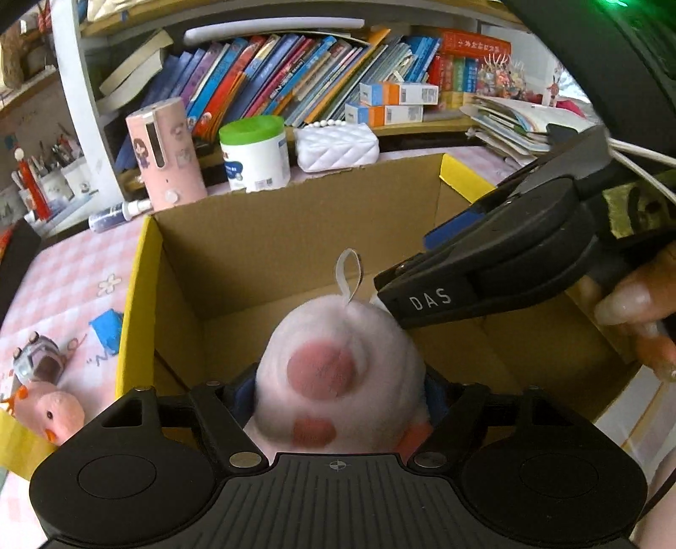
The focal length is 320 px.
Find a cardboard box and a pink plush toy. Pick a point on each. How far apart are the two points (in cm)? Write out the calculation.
Cardboard box: at (385, 92), depth ≈ 47.5 cm
Pink plush toy: at (341, 376), depth ≈ 10.0 cm
Gap across the image ≈ 38.9 cm
Depth gap = 47.5 - 10.0 = 37.5 cm
Straight-line distance = √(gap across the image² + depth gap²) = √(38.9² + 37.5²) = 54.0 cm
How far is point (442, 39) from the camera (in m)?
0.479
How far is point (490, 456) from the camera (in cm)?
5.7
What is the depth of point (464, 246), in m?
0.104
